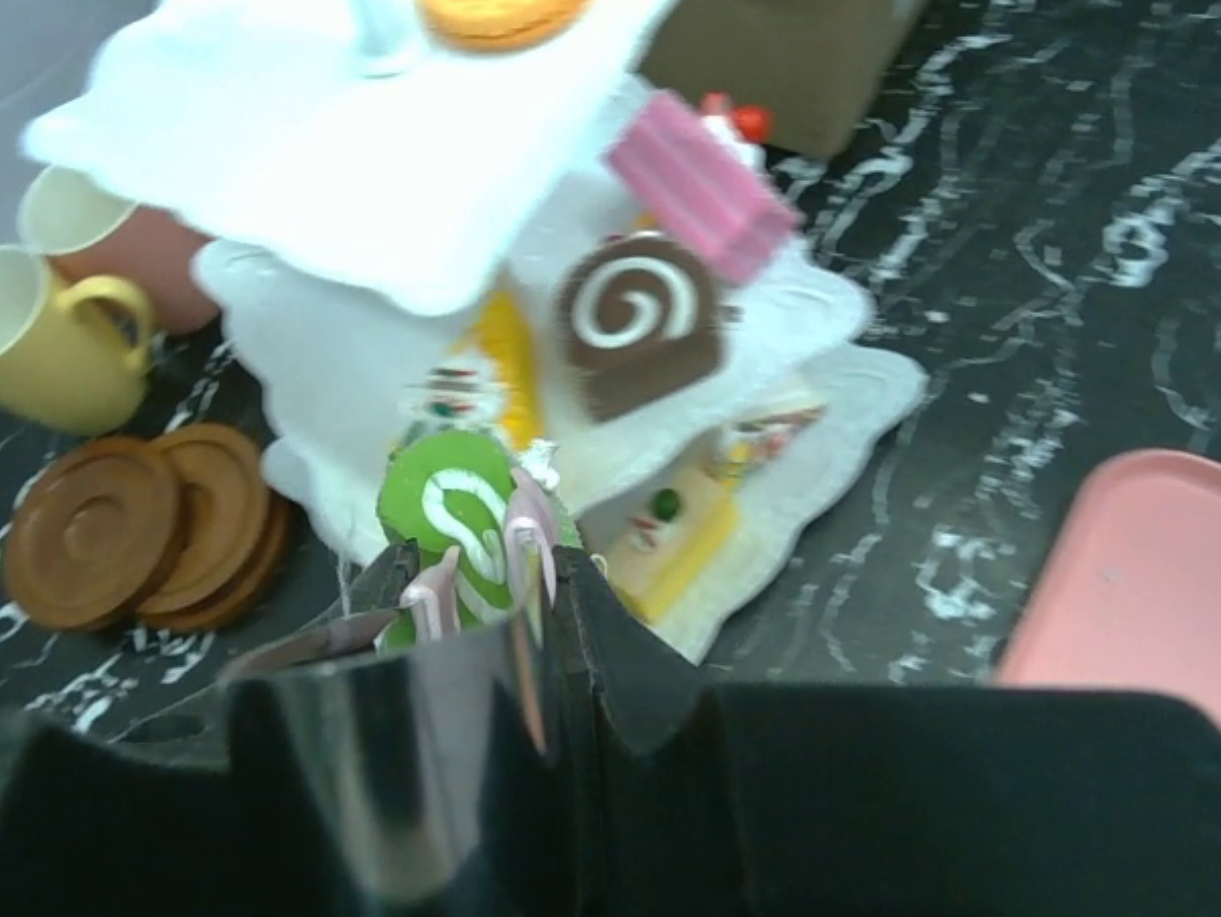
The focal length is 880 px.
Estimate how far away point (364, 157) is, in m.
0.22
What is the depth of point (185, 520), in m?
0.47
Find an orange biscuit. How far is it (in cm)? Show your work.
Location: (499, 7)
Endpoints: (422, 9), (583, 9)
Size in the image = 583 - 422 = 161 px
Real size ≈ 4.0 cm
Distance = focal length * real size / size in the image = 880 * 4.0 / 161 = 21.9 cm
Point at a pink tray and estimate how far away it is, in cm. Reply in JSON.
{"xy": [1151, 615], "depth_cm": 35.7}
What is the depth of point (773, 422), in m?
0.41
